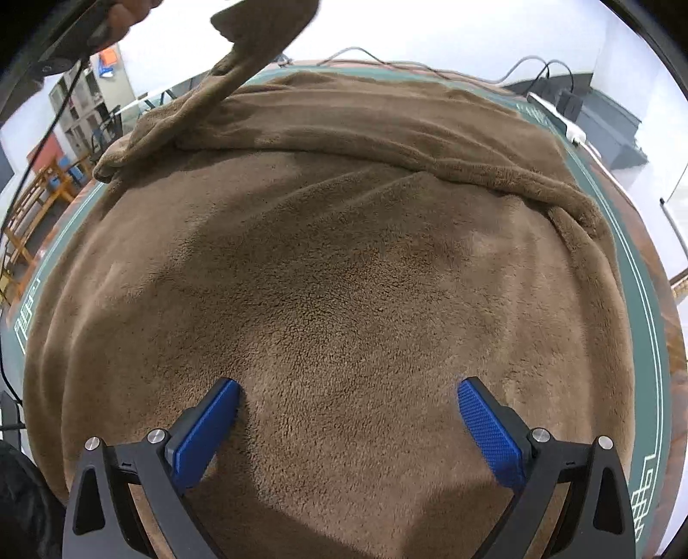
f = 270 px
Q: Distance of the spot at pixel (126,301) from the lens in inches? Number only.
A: 5.1
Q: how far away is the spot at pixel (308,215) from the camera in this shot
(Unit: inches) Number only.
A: 6.4
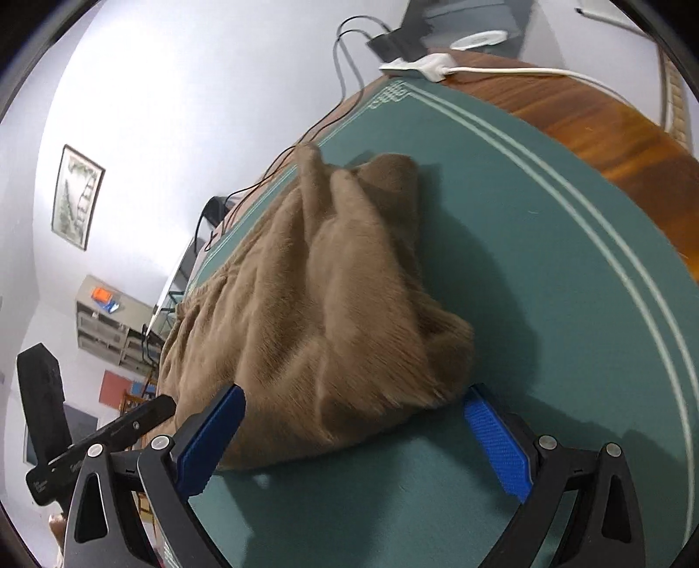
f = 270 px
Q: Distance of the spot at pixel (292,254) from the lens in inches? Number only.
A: 6.8
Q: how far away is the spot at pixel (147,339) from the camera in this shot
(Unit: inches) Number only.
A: 93.2
